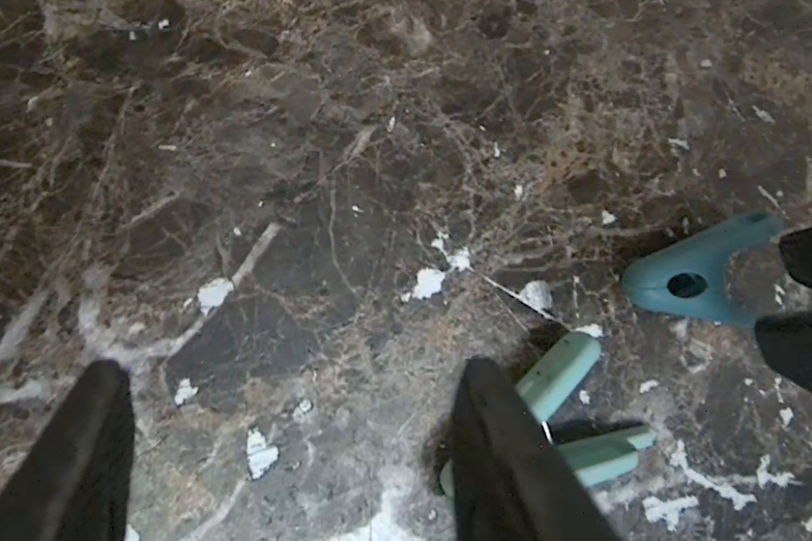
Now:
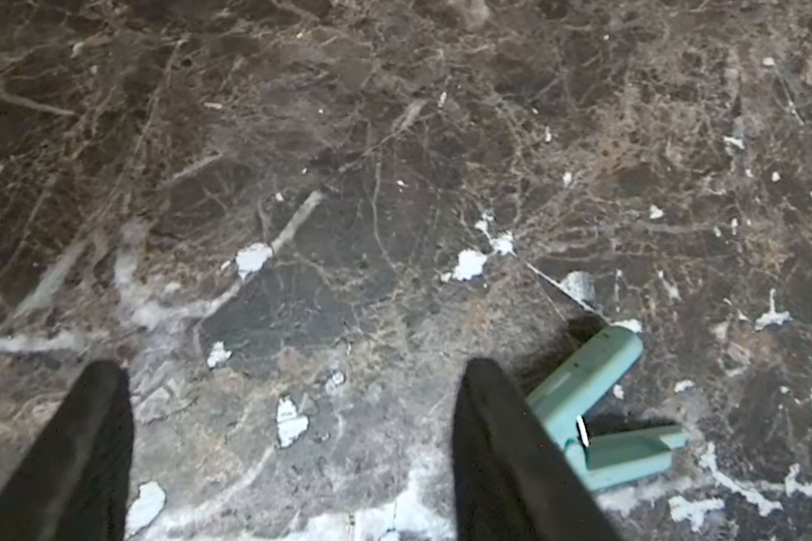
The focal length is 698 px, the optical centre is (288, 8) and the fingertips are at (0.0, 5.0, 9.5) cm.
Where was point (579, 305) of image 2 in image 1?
[539, 314]
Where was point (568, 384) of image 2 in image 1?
[531, 392]
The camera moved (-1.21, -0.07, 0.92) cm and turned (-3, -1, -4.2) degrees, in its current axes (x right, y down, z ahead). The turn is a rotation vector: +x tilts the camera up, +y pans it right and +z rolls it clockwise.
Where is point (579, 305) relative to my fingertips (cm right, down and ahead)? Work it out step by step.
Same point in image 1: (539, 314)
Lens distortion: small
Corrected for the turn = (539, 314) rotated by (3, 1, 4.2) degrees = (526, 291)
Disparity in x = 526 - 579 = -53 px
Pixels from centre = 526 - 288 = 238 px
Depth = (focal length * move right - pixels from centre * move ahead) / disparity = (698 * (-1.21) - 238 * 0.92) / (-53) = (-844.58 - 218.96) / (-53) = -1063.54 / (-53) = 20.1 cm
Right of the camera ≈ 8.4 cm
Down from the camera ≈ 8.0 cm
Offset = (right, down, depth) - fingertips = (8.4, 8.0, 20.1) - (0.0, 5.0, 9.5) = (8.4, 3.0, 10.6) cm
Between the fingers? no
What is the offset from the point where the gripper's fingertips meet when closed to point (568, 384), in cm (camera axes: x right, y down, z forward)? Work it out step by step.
Same point in image 1: (531, 392)
Lens distortion: small
Corrected for the turn = (531, 392) rotated by (3, 1, 4.2) degrees = (511, 364)
Disparity in x = 511 - 568 = -57 px
Pixels from centre = 511 - 288 = 223 px
Depth = (focal length * move right - pixels from centre * move ahead) / disparity = (698 * (-1.21) - 223 * 0.92) / (-57) = (-844.58 - 205.16) / (-57) = -1049.74 / (-57) = 18.4 cm
Right of the camera ≈ 7.4 cm
Down from the camera ≈ 9.3 cm
Offset = (right, down, depth) - fingertips = (7.4, 9.3, 18.4) - (0.0, 5.0, 9.5) = (7.4, 4.3, 8.9) cm
Between the fingers? no
